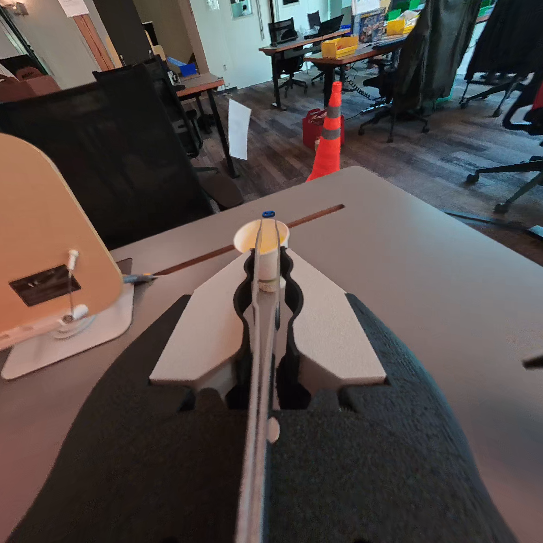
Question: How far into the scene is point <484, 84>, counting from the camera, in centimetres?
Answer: ~293.9 cm.

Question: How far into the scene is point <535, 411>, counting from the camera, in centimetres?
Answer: ~25.3 cm.

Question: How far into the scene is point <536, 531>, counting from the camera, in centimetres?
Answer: ~20.0 cm.

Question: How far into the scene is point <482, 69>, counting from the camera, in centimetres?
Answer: ~217.7 cm.

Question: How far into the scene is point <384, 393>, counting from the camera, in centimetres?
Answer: ~6.1 cm.

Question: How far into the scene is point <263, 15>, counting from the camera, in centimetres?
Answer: ~492.4 cm.

